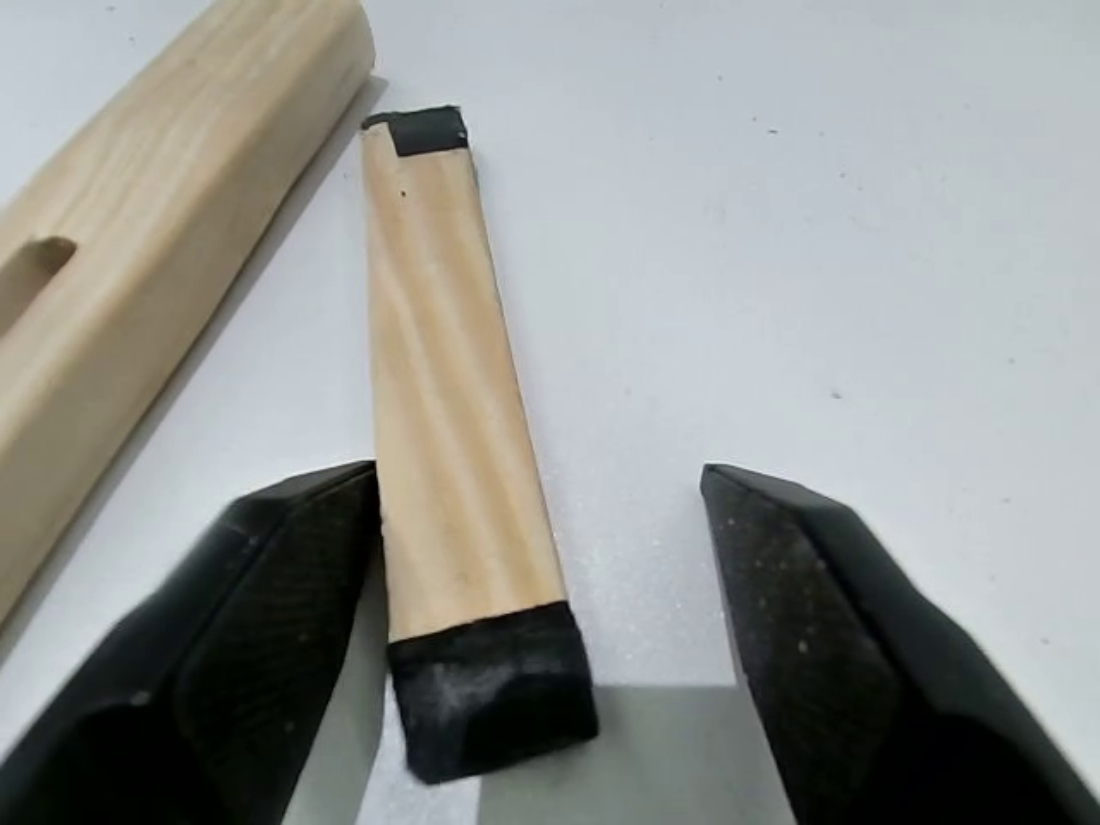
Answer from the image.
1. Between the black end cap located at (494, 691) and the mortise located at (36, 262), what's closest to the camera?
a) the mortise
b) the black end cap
b
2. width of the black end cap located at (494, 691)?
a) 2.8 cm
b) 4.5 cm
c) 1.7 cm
a
